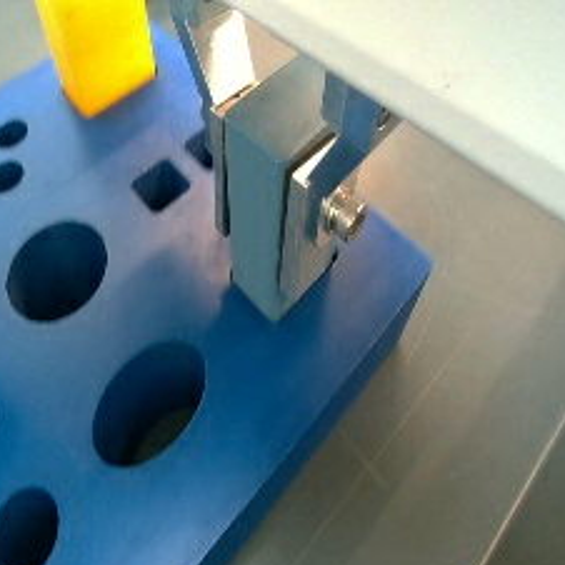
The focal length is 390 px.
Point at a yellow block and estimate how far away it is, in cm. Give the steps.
Position in the image: (96, 51)
Edges: (56, 61), (149, 31)
Apparent size = sqrt((149 - 56)^2 + (61 - 31)^2) = 98 px
Actual size: about 5.2 cm
Distance from the camera = focal length * actual size / apparent size = 390 * 5.2 / 98 = 20.7 cm
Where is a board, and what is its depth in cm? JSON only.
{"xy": [231, 476], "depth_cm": 13.5}
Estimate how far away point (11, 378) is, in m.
0.15
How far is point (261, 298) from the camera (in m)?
0.16
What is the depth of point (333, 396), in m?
0.15
